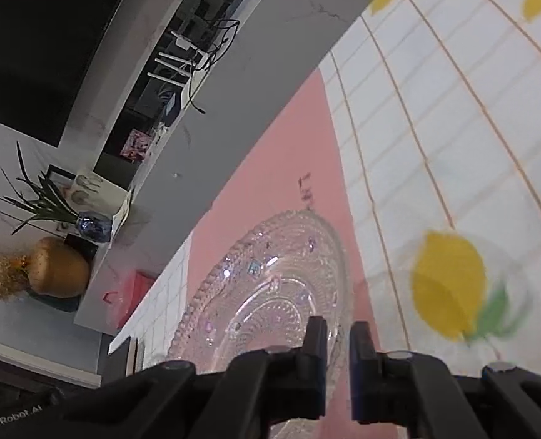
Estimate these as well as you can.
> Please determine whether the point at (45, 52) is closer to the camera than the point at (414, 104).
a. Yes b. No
b. No
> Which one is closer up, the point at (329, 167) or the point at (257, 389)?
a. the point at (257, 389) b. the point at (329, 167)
a. the point at (257, 389)
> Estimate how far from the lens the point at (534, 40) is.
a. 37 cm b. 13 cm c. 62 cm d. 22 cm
d. 22 cm
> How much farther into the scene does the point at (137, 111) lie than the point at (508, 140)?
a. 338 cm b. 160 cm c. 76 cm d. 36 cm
b. 160 cm
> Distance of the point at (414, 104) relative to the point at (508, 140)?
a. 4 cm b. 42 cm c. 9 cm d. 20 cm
c. 9 cm
